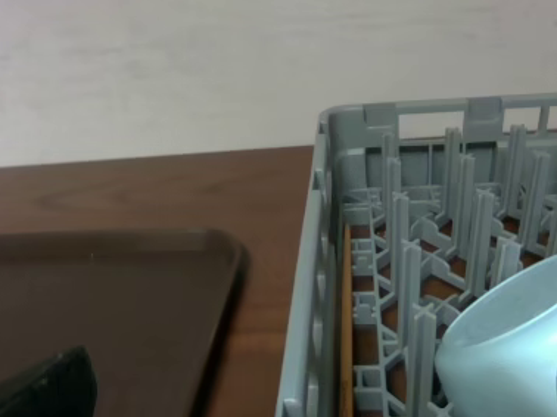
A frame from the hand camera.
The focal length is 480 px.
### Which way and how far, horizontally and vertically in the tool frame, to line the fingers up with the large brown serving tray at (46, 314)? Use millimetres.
left 215 millimeters, down 157 millimeters

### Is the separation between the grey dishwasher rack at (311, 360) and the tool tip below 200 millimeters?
yes

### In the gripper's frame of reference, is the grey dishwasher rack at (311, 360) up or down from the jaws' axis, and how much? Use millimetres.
down 74 millimeters

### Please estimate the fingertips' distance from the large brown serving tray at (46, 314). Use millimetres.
about 352 millimeters

